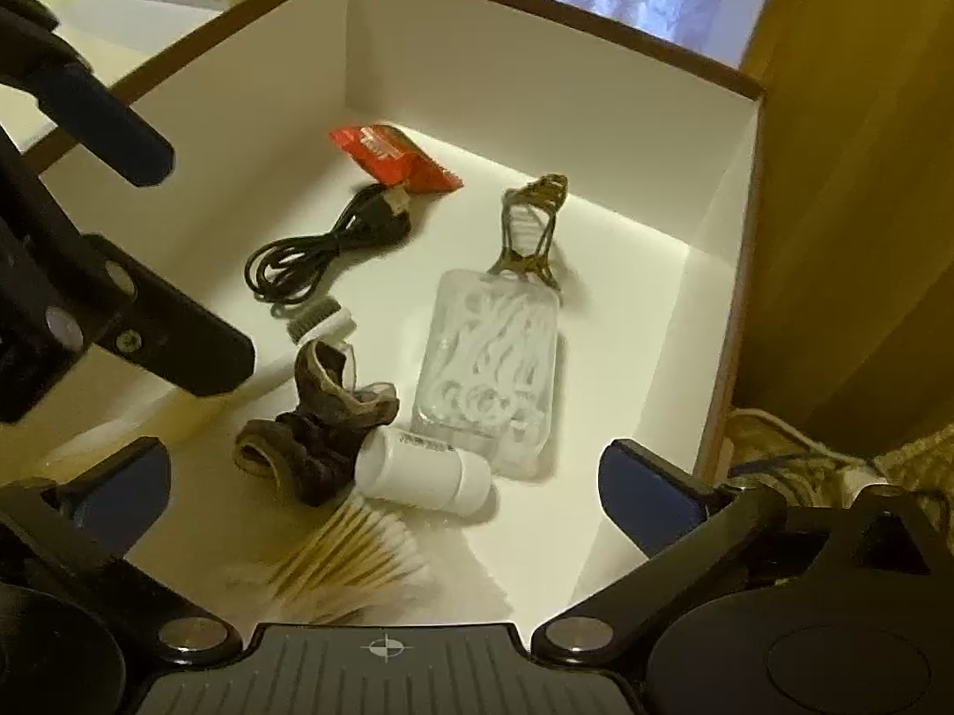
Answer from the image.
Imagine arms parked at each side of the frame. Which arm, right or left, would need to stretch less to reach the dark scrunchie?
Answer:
left
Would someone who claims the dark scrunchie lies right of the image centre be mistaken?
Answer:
yes
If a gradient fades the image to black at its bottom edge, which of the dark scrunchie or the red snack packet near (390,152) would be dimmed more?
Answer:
the dark scrunchie
